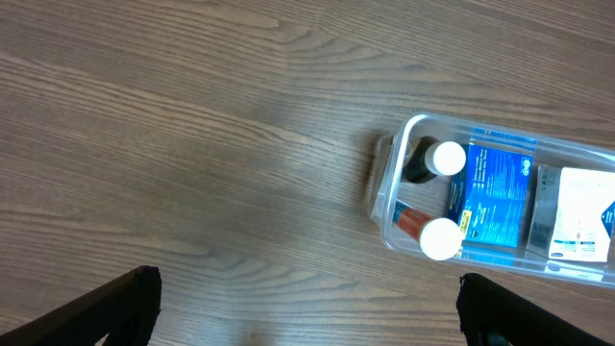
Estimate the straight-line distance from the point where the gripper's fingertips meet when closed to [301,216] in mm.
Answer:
279

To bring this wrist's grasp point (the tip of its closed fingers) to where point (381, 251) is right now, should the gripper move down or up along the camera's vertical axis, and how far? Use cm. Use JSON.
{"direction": "down", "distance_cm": 6.1}

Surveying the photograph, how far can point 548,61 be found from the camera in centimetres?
39.5

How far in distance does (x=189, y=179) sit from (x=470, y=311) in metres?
0.329

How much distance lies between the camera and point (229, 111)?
361 mm

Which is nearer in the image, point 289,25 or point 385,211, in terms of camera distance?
point 385,211

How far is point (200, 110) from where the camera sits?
0.358 metres

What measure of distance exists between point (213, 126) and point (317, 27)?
0.168 meters

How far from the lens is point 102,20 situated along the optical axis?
13.54 inches

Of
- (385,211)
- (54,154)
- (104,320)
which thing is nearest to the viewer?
(104,320)

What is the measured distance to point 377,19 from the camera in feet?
1.220

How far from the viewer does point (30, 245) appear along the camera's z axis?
0.348 meters

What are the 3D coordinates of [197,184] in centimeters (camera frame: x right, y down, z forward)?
(-12.9, 1.1, 36.1)

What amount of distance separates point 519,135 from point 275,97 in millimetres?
254

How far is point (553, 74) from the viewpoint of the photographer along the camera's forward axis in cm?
39.6

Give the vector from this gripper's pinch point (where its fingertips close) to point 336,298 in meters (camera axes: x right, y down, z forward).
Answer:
(0.035, 0.119, 0.287)

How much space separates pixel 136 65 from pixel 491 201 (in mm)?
431

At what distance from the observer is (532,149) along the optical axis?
333 millimetres

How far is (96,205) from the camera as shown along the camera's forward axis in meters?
0.352

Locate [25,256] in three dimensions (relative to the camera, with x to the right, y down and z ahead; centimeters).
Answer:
(-31.9, 9.2, 34.8)

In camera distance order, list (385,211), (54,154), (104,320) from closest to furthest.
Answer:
(104,320)
(385,211)
(54,154)

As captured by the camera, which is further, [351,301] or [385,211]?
[351,301]

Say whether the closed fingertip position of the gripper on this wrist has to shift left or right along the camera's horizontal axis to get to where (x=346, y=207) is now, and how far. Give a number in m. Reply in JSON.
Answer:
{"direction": "right", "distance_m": 0.046}

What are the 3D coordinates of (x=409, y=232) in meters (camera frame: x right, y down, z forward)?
(0.090, 0.052, 0.278)

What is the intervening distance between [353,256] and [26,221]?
1.232ft

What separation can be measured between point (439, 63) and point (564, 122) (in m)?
0.185

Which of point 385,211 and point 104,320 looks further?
point 385,211
